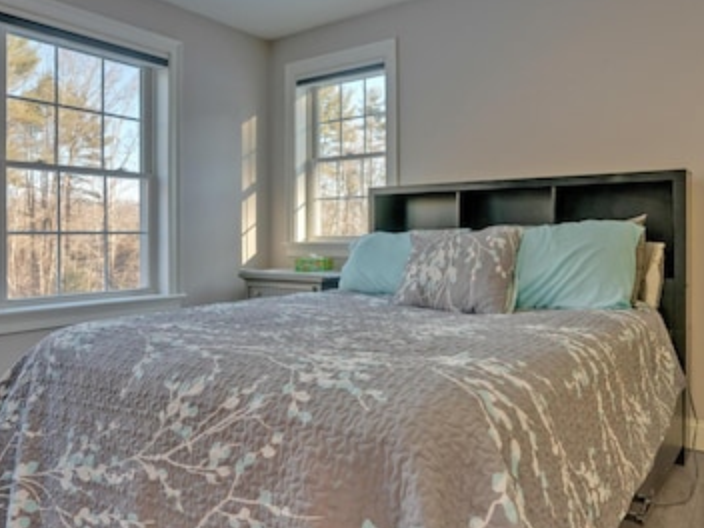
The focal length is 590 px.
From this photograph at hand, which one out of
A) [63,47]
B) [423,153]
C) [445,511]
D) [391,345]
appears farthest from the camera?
[423,153]

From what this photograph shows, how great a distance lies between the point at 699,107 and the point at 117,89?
9.88 ft

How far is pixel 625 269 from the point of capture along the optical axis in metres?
2.41

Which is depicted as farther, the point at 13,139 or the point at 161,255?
the point at 161,255

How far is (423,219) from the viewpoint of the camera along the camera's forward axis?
3.49 m

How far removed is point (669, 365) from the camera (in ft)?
7.82

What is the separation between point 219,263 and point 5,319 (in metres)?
1.46

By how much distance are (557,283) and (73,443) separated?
1845mm

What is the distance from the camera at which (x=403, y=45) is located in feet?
11.8

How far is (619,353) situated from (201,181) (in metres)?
2.76

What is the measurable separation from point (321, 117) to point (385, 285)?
5.84ft

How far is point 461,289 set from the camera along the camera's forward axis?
2.36 m

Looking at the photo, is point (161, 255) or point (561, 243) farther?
point (161, 255)

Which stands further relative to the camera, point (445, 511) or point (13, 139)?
point (13, 139)

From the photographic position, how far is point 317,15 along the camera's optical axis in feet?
12.3

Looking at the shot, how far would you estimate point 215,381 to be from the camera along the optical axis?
1.27 m

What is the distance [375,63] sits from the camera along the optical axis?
3729 millimetres

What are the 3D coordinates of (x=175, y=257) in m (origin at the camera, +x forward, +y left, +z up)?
(3.59, 1.12, 0.04)

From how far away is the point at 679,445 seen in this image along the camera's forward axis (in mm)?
2618

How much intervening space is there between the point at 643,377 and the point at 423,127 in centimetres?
203

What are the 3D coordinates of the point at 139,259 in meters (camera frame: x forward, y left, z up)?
(3.54, 1.33, 0.03)

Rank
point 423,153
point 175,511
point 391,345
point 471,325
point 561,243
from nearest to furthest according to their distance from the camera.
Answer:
point 175,511 → point 391,345 → point 471,325 → point 561,243 → point 423,153

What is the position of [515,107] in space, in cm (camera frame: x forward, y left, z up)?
(327, -86, 85)
